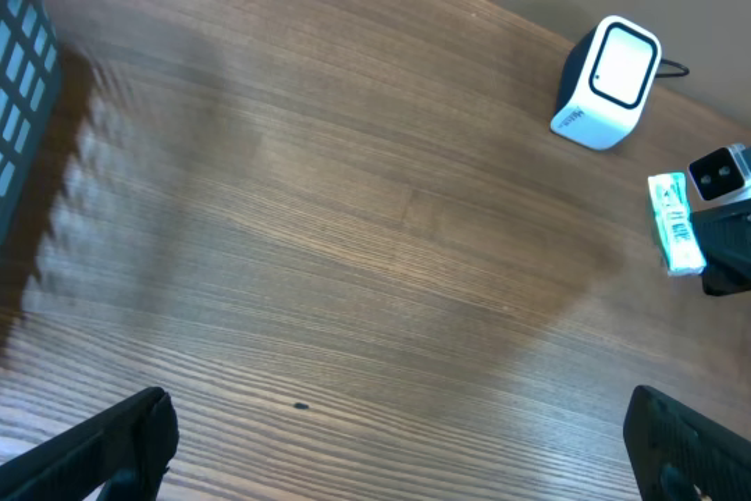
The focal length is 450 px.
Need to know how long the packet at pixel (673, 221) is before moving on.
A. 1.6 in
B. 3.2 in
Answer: B
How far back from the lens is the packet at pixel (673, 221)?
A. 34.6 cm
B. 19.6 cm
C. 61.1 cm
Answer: A
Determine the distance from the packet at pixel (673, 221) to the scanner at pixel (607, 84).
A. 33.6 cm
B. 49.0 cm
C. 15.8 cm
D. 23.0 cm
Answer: D
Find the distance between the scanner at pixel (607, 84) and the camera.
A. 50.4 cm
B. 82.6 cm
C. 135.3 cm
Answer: A
